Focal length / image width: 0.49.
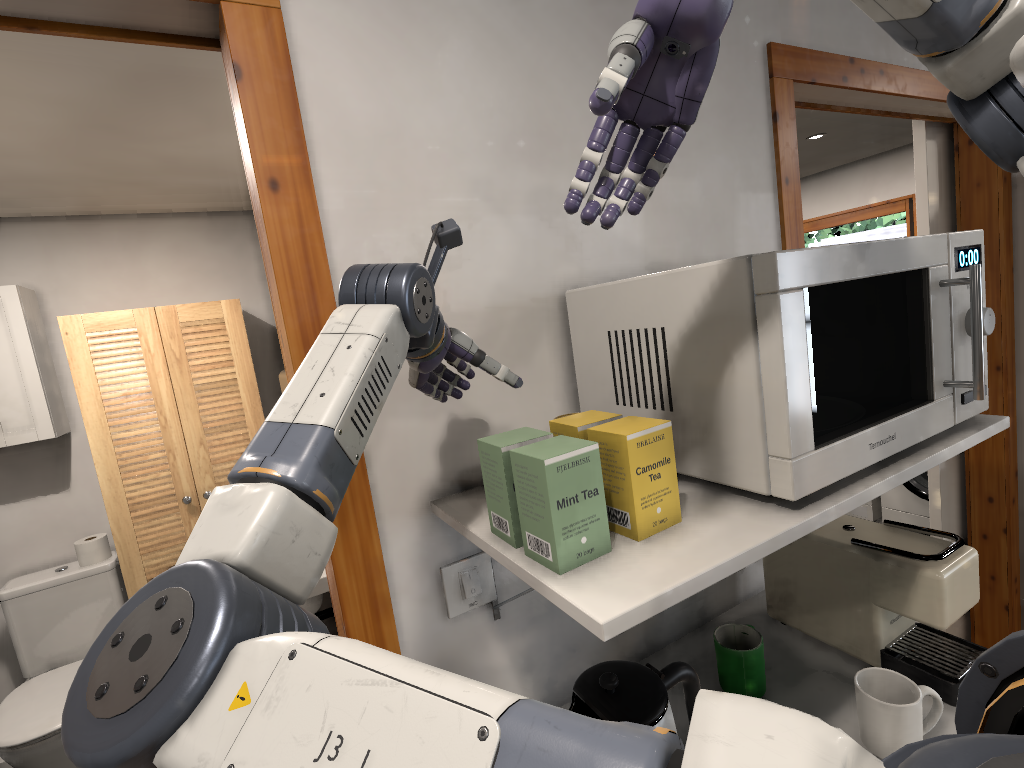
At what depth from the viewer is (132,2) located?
2.068 ft

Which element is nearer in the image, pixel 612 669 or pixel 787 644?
pixel 612 669

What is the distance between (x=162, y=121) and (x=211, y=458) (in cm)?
126.6

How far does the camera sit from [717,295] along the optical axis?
24.04 inches

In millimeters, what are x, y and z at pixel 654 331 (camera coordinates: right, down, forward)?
(195, -72, 710)

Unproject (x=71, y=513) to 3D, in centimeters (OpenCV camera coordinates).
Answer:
(-190.2, 55.9, 224.4)

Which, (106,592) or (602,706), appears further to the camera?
(106,592)

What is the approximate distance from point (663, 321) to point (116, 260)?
2547mm

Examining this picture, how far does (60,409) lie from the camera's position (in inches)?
84.87

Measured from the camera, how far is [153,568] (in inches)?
81.17

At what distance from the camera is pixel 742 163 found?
3.621 feet

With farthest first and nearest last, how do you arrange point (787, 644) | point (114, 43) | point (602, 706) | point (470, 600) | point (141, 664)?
point (114, 43), point (787, 644), point (470, 600), point (602, 706), point (141, 664)

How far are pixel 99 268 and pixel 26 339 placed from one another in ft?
1.420

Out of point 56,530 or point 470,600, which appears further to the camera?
point 56,530

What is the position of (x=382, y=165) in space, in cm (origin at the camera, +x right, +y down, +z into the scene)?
(-18.5, -31.3, 74.3)

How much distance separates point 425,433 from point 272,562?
1.596 ft

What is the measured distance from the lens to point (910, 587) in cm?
82.6

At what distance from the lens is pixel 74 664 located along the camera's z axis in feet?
6.737

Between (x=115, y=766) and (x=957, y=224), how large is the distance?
2433 millimetres

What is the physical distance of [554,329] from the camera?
2.937ft

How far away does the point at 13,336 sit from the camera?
1964 millimetres

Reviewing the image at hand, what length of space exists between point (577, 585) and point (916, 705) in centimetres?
60.1

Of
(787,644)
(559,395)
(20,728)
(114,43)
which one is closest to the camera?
(559,395)
